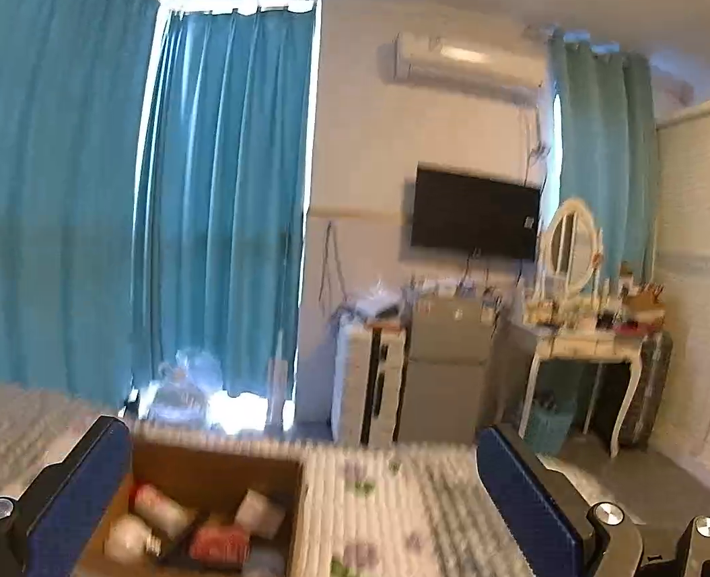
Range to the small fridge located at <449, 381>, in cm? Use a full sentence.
In this image, the depth of the small fridge located at <449, 381> is roughly 189.2 cm.
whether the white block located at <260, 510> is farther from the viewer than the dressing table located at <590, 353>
no
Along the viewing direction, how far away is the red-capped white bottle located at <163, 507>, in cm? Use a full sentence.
The red-capped white bottle located at <163, 507> has a depth from the camera of 40.9 cm.
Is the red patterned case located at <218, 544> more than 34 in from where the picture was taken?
no
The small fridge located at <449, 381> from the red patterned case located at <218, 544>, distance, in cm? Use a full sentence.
Taking depth into account, the small fridge located at <449, 381> and the red patterned case located at <218, 544> are 162.4 cm apart.
